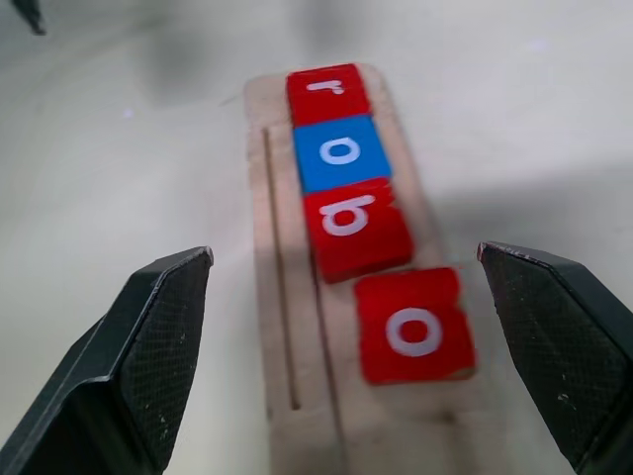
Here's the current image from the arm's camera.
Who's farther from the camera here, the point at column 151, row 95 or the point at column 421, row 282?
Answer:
point at column 151, row 95
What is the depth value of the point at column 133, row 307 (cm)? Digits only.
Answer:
6.7
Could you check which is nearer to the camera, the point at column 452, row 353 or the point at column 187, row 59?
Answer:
point at column 452, row 353
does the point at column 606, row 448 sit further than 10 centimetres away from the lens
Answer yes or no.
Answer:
No.
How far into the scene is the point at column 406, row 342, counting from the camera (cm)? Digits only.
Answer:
10.6
